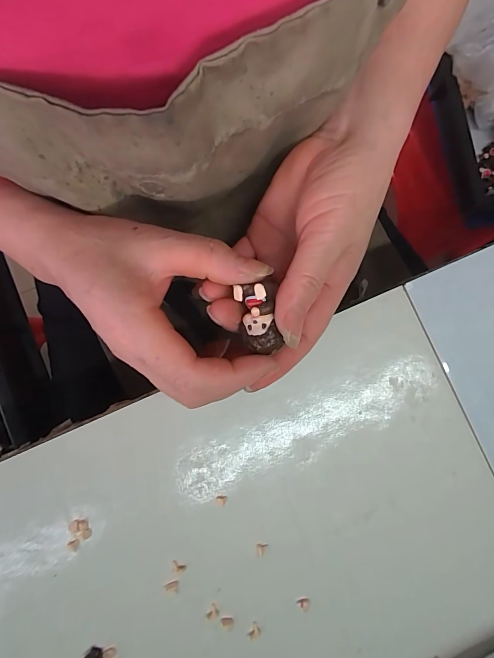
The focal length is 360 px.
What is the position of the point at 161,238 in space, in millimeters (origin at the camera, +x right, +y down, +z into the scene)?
(-44, -47, 185)

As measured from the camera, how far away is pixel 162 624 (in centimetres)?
22.7

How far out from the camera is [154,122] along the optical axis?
5.33 inches

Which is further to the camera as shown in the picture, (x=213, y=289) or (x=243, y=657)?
(x=243, y=657)

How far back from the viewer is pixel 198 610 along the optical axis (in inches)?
8.99

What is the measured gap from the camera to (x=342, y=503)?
0.24 metres

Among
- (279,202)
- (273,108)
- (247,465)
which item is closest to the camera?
(273,108)

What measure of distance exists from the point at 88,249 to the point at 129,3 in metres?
0.10

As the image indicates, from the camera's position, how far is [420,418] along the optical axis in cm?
24.9

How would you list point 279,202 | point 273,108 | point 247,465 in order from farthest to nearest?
point 247,465
point 279,202
point 273,108

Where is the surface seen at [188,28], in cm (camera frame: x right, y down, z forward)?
(-2.3, -11.9, 14.1)

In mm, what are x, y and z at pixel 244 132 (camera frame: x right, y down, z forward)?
(-1, -99, 179)

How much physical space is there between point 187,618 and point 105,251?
0.751 feet

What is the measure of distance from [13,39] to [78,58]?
0.072 feet

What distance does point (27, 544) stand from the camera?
8.80 inches

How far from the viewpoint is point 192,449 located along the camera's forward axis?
23.9 cm

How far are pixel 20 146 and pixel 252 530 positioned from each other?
248 mm

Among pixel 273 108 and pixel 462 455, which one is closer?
pixel 273 108

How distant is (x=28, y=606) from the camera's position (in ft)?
0.73

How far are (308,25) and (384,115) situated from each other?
0.272 ft

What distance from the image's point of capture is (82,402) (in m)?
0.39

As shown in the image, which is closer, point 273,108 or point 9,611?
point 273,108

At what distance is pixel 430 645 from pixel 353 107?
1.113 feet
